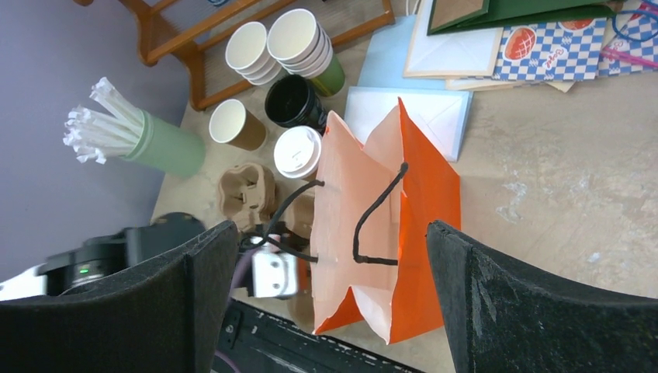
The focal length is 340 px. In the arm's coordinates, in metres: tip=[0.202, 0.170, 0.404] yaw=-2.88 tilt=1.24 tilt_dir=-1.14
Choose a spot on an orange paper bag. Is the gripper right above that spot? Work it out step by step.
Orange paper bag: at (382, 294)
Going straight down, the gripper lands at: (414, 259)
Offset right in the picture ≈ -0.023 m
Offset up in the picture ≈ -0.029 m
Picture right, in the arm's axes = (cos(yaw), sin(yaw)) = (cos(-2.88), sin(-2.88)) = (-0.966, -0.259)
Picture up, in the arm's axes = (-sin(yaw), cos(yaw)) = (0.259, -0.966)
Move = offset right · picture right + offset up · picture up = -0.023 · (-0.966, -0.259) + (-0.029) · (0.259, -0.966) = (0.015, 0.034) m
New position = tip + move = (0.202, 0.170) + (0.015, 0.034) = (0.217, 0.204) m
Distance to move = √(0.015² + 0.034²) = 0.037 m
Lined up (within 0.02 m)? 0.037 ≥ 0.02, so no
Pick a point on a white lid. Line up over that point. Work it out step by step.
White lid: at (298, 145)
Going straight down, the gripper lands at: (414, 259)
Offset right in the picture ≈ -0.204 m
Offset up in the picture ≈ 0.200 m
Picture right, in the arm's axes = (cos(yaw), sin(yaw)) = (cos(-2.88), sin(-2.88)) = (-0.966, -0.259)
Picture up, in the arm's axes = (-sin(yaw), cos(yaw)) = (0.259, -0.966)
Move = offset right · picture right + offset up · picture up = -0.204 · (-0.966, -0.259) + 0.200 · (0.259, -0.966) = (0.249, -0.140) m
New position = tip + move = (0.202, 0.170) + (0.249, -0.140) = (0.451, 0.030) m
Distance to move = √(0.249² + (-0.140)²) = 0.286 m
Lined up already (within 0.02 m)? 0.286 ≥ 0.02, so no
